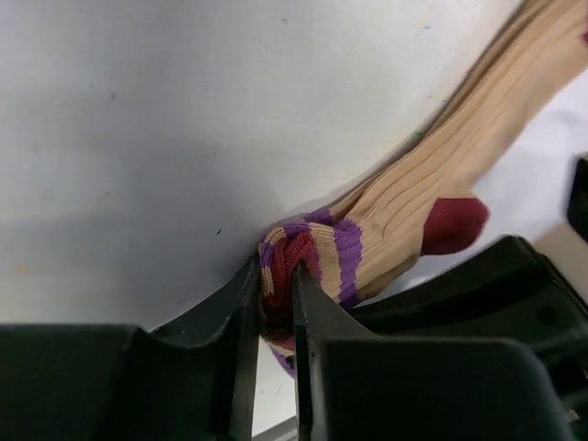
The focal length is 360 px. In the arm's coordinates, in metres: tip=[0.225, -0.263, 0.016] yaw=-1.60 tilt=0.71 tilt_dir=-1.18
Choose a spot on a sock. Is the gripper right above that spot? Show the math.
Sock: at (417, 209)
Spot straight below the gripper: (265, 253)
Gap right in the image: about 0.084 m
Gap up in the image: about -0.002 m
Image right, in the arm's axes = (cos(yaw), sin(yaw)) = (cos(-1.60), sin(-1.60)) = (-0.029, -1.000)
Image up, in the arm's axes = (-sin(yaw), cos(yaw)) = (1.000, -0.029)
Move = gap right * image right + gap up * image up = 0.084 * (-0.029, -1.000) + (-0.002) * (1.000, -0.029) = (-0.004, -0.084) m
New position = tip + move = (0.225, -0.263) + (-0.004, -0.084) = (0.221, -0.347) m
Distance to move = sqrt((-0.004)^2 + (-0.084)^2) = 0.084 m
Lined up (within 0.02 m)? 0.084 >= 0.02, so no
